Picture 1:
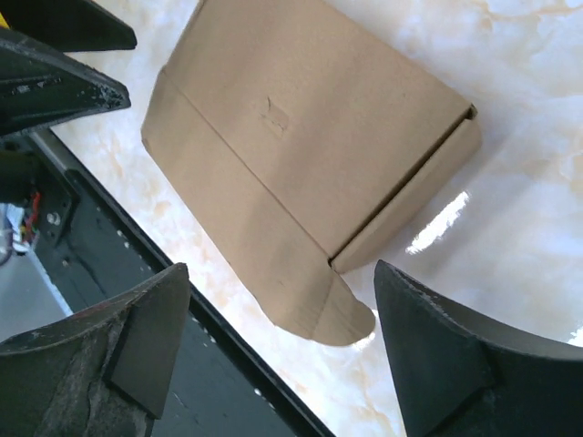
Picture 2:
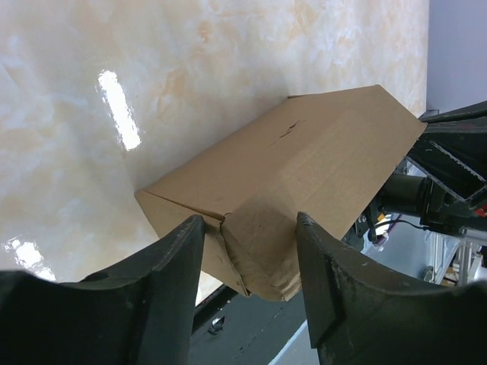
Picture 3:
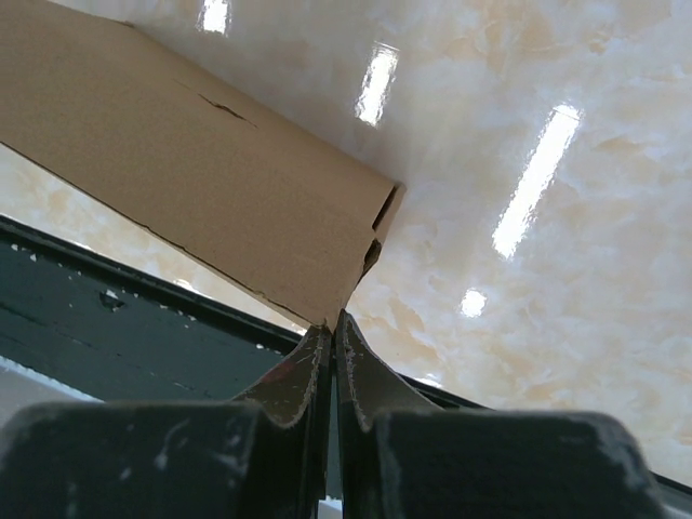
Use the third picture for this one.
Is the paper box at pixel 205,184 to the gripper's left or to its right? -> To center on the paper box at pixel 205,184, the arm must translate left.
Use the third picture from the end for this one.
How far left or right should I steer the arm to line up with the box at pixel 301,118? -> Lining my fingers up with the box at pixel 301,118 takes a sideways move of 9 mm right.
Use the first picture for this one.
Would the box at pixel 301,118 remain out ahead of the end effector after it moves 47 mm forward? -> yes
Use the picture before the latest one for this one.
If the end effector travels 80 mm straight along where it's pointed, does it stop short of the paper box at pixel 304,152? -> no
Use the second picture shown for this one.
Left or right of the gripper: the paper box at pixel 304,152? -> Compared with the jaws, the paper box at pixel 304,152 is off to the right.
